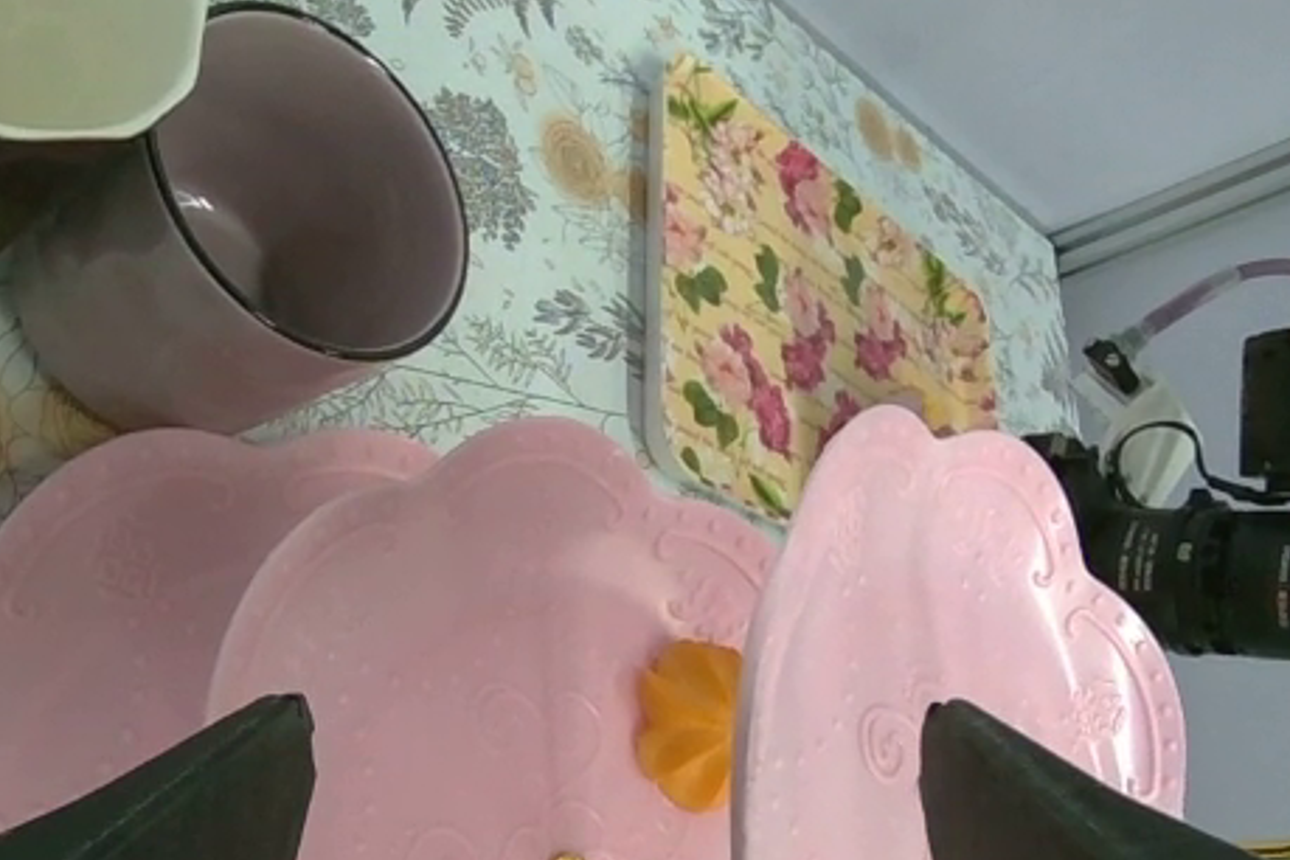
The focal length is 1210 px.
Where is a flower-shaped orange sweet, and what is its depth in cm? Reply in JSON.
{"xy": [692, 673], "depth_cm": 29.3}
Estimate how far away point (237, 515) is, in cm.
32.6
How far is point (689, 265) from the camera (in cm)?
53.6
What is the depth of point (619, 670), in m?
0.287
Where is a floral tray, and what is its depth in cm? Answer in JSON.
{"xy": [816, 321], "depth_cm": 60.4}
